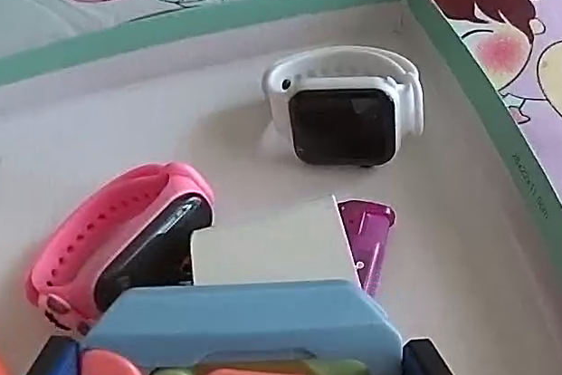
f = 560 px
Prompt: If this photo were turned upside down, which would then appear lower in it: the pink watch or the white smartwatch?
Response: The white smartwatch.

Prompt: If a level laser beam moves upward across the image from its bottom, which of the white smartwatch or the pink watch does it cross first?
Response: The pink watch.

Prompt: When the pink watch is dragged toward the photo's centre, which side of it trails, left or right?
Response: Left.

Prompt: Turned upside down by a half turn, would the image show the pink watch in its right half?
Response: Yes.

